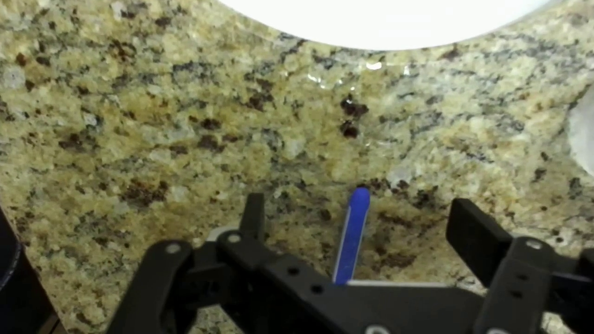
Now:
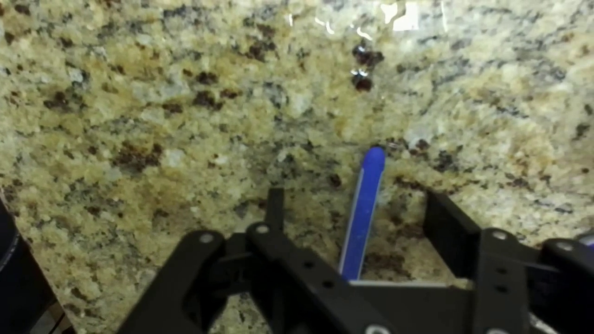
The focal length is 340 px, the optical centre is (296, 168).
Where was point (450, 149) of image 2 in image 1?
[427, 188]
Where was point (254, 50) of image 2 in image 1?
[254, 101]
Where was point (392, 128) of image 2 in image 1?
[376, 170]
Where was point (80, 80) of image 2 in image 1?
[93, 123]
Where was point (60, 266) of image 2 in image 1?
[66, 292]
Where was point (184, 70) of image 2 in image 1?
[190, 117]
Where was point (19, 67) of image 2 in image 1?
[37, 112]
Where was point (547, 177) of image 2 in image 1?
[512, 214]
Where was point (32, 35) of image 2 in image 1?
[51, 83]
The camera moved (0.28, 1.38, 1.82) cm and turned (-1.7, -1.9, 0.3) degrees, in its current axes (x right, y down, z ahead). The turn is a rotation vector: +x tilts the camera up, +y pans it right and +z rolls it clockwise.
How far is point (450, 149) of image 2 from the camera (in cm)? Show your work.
Match in image 1: (427, 188)
Lens distortion: small
Without the rotation = (427, 188) rotated by (1.7, 1.9, -0.3) degrees = (440, 177)
Disparity in y = 177 − 149 = 28 px
Pixels from centre = 177 − 168 = 9 px
Depth = (focal length × move down − pixels from centre × move ahead) / disparity = (340 × 1.38 − 9 × 1.82) / 28 = (469.2 − 16.38) / 28 = 452.82 / 28 = 16.2 cm
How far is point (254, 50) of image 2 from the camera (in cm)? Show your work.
Match in image 1: (254, 101)
Lens distortion: small
Without the rotation = (254, 101) rotated by (1.7, 1.9, -0.3) degrees = (265, 91)
Disparity in y = 91 − 50 = 41 px
Pixels from centre = 91 − 168 = -77 px
Depth = (focal length × move down − pixels from centre × move ahead) / disparity = (340 × 1.38 − (-77) × 1.82) / 41 = (469.2 − (-140.14)) / 41 = 609.34 / 41 = 14.9 cm
